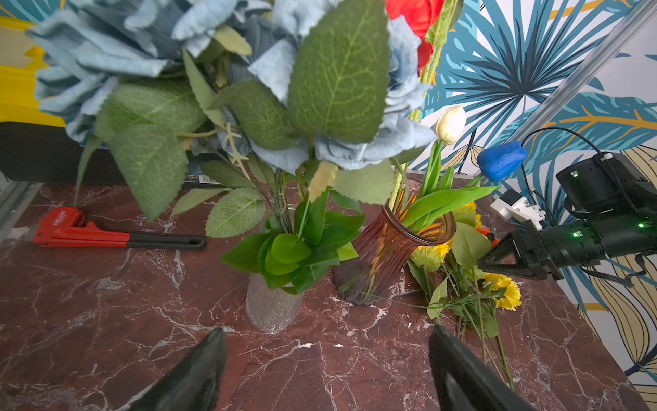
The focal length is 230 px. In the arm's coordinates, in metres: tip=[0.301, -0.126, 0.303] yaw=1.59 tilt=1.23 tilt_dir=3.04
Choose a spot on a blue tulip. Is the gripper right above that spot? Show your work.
Blue tulip: pixel (500, 159)
Going straight down, the gripper lands at: (255, 399)
Gap right in the image ~ 0.187 m
Gap up in the image ~ 0.168 m
Image right, in the arm's axes = (cos(yaw), sin(yaw)) = (cos(1.59), sin(1.59)) = (-0.019, 1.000)
Image up, in the arm's axes = (-sin(yaw), cos(yaw)) = (-1.000, -0.019)
Move = gap right * image right + gap up * image up = 0.187 * (-0.019, 1.000) + 0.168 * (-1.000, -0.019) = (-0.172, 0.184) m
New position = tip + move = (0.301, -0.126) + (-0.172, 0.184) = (0.129, 0.058) m
Distance to move = sqrt((-0.172)**2 + 0.184**2) = 0.252 m
Lined up (within 0.02 m)? 0.252 >= 0.02, so no
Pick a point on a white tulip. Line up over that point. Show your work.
White tulip: pixel (450, 126)
Going straight down, the gripper lands at: (255, 399)
Gap right in the image ~ 0.159 m
Gap up in the image ~ 0.232 m
Image right, in the arm's axes = (cos(yaw), sin(yaw)) = (cos(1.59), sin(1.59)) = (-0.019, 1.000)
Image up, in the arm's axes = (-sin(yaw), cos(yaw)) = (-1.000, -0.019)
Move = gap right * image right + gap up * image up = 0.159 * (-0.019, 1.000) + 0.232 * (-1.000, -0.019) = (-0.235, 0.155) m
New position = tip + move = (0.301, -0.126) + (-0.235, 0.155) = (0.066, 0.029) m
Distance to move = sqrt((-0.235)**2 + 0.155**2) = 0.282 m
Already lined up (within 0.02 m)? 0.282 >= 0.02, so no
